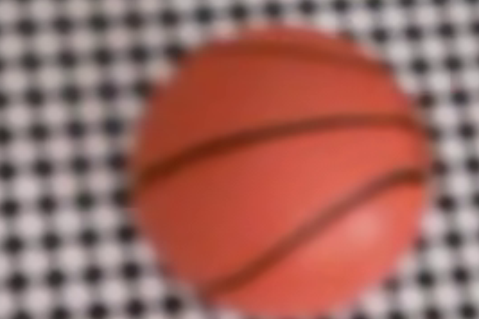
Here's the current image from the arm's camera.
Would a 0.1 m slot accommodate the basketball widthwise?
yep

How far away does the basketball sit from the point where this was shot, in m?
~0.105 m

